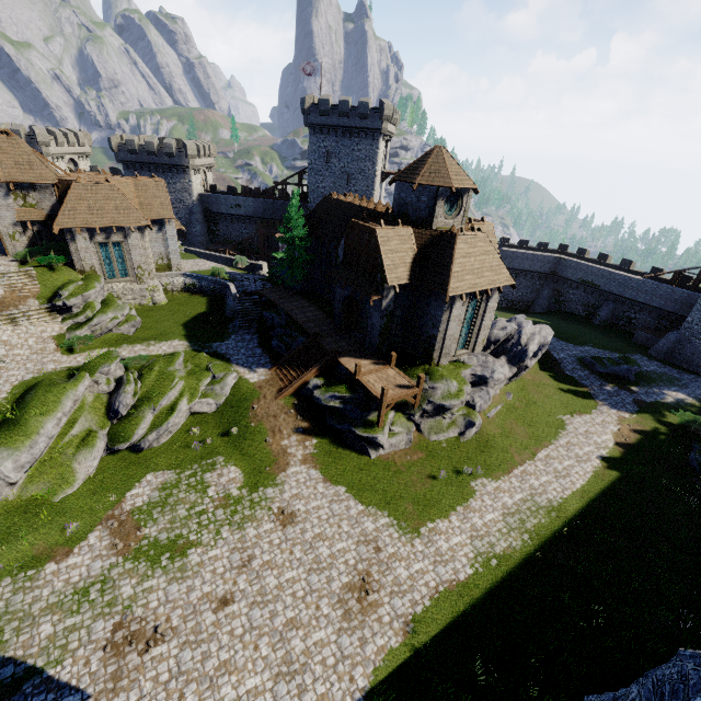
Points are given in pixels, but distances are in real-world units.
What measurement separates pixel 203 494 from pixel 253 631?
7649 mm

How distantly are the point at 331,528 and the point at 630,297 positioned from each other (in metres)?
47.1

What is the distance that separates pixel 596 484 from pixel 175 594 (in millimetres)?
24979

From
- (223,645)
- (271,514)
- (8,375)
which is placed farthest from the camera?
(8,375)

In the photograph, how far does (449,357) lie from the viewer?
2662 cm

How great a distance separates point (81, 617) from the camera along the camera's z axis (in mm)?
14406

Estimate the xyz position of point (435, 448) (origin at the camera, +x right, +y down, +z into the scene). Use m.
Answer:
(5.84, 6.74, 24.11)

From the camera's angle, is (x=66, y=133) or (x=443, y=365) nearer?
(x=443, y=365)

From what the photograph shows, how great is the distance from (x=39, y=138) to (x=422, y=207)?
56.5m

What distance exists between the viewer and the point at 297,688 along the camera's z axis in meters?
13.2

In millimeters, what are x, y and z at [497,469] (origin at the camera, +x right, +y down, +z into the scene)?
(9733, 7851, 23156)

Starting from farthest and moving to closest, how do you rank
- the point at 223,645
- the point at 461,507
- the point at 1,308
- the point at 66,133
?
the point at 66,133
the point at 1,308
the point at 461,507
the point at 223,645

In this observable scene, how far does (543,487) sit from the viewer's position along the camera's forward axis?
22.2 meters

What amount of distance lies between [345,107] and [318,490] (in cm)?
4487

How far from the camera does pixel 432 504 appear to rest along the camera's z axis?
20.4m

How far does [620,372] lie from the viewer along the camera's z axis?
34.2 meters

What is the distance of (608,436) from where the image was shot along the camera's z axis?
89.4ft

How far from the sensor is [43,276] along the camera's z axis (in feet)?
96.9

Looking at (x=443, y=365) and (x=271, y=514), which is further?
(x=443, y=365)

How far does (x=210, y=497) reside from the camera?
64.3ft

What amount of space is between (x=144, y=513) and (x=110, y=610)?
14.9 ft

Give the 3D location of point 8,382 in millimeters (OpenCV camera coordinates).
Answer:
(-21805, 2058, 22328)

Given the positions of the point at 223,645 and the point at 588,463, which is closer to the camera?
the point at 223,645
